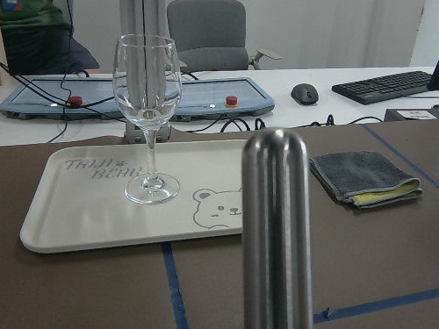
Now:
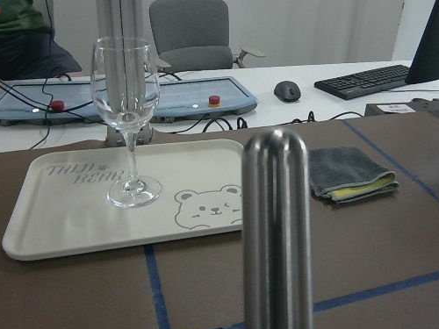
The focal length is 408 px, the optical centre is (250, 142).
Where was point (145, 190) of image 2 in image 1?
[163, 188]
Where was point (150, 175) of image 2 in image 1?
[168, 172]
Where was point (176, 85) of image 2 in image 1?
[192, 84]
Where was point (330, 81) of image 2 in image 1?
[348, 85]
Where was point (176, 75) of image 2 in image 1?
[193, 74]
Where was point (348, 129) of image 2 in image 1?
[368, 133]
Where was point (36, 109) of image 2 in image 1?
[54, 103]
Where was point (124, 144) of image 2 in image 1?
[143, 141]
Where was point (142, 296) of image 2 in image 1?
[160, 295]
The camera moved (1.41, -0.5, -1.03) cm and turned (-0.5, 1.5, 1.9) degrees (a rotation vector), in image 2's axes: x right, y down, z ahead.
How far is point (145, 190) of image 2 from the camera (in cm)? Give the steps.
Match in image 1: (163, 188)
Lens distortion: small
With the camera's turn undone = (163, 188) rotated by (0.5, -1.5, -1.9) degrees = (153, 188)
Parallax in x = 153 - 145 = 8 px, too small to triangulate
Estimated depth ≈ 54.2 cm
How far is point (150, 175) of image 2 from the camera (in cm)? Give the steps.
Match in image 1: (168, 172)
Lens distortion: small
With the camera's turn undone = (168, 172) rotated by (0.5, -1.5, -1.9) degrees = (158, 171)
Parallax in x = 158 - 150 = 8 px, too small to triangulate
Estimated depth ≈ 58.3 cm
